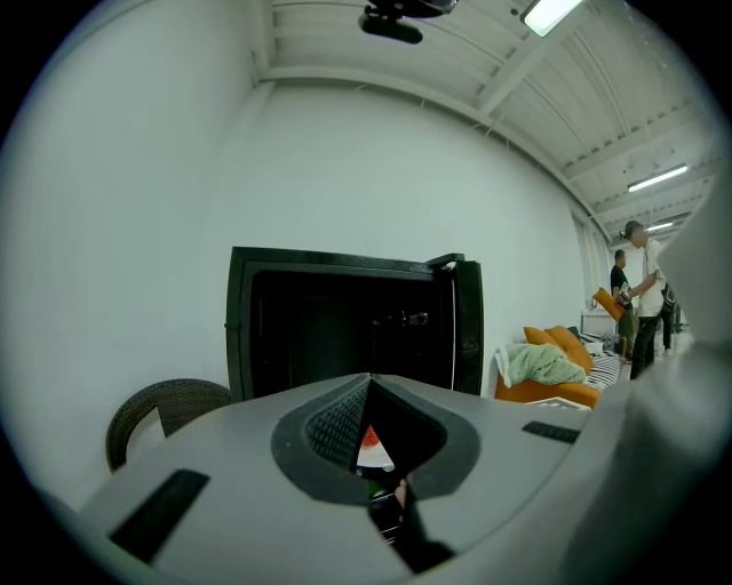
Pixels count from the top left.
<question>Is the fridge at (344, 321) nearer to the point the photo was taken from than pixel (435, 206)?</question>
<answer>yep</answer>
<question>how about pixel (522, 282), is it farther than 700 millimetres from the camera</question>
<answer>yep</answer>
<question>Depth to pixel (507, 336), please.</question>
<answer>Around 1051 millimetres.</answer>
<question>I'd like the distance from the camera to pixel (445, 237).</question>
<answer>The depth is 972 millimetres.</answer>
